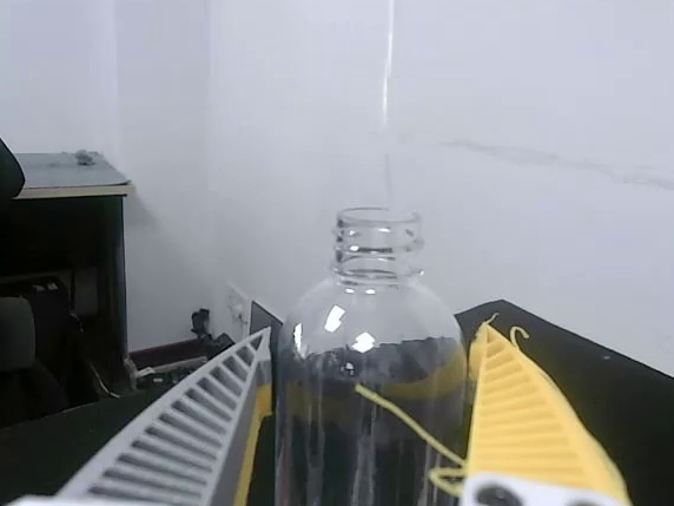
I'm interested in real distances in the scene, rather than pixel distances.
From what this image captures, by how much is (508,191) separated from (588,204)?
0.120 m

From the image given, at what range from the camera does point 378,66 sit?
0.946 meters

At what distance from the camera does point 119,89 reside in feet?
5.267

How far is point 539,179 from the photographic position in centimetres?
71.4

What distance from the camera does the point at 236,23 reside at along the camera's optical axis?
1.379 m

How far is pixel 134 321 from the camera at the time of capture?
71.91 inches

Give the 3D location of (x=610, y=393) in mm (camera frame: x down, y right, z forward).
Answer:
(144, 281, 556)

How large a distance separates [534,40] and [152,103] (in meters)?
1.262

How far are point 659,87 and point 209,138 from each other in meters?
1.317

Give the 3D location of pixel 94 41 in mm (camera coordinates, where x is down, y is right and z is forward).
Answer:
(-628, -721, 1585)

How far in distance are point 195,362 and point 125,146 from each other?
0.772m

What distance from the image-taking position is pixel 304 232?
128.2 cm

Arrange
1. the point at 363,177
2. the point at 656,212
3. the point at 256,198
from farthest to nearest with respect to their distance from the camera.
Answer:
the point at 256,198, the point at 363,177, the point at 656,212

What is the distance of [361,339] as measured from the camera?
0.408ft

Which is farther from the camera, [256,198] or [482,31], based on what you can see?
[256,198]

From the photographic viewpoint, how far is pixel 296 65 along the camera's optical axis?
117.3 cm

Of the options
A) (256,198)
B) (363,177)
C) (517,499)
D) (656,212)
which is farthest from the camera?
(256,198)

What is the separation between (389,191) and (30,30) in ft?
4.087

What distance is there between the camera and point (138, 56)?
1.587 metres

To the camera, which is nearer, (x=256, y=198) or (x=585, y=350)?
(x=585, y=350)

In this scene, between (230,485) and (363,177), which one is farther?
(363,177)

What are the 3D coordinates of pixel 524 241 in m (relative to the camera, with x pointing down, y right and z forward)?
(-0.017, 0.262, 0.748)

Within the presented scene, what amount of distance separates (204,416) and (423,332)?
5.3 centimetres
